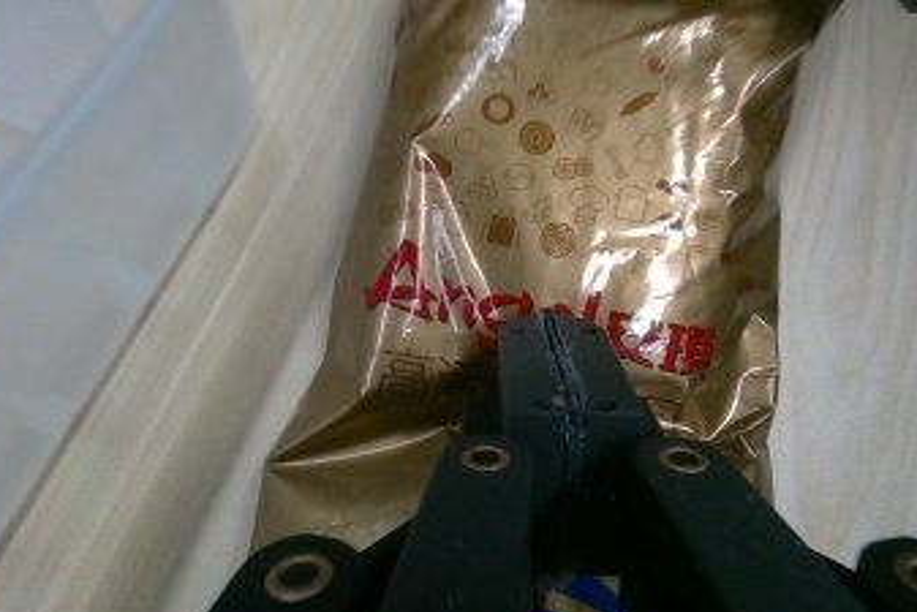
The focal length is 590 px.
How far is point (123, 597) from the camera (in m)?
0.10
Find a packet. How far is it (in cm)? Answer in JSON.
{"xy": [580, 131], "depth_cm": 9.5}
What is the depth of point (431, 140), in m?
0.09
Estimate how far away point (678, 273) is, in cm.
9.5
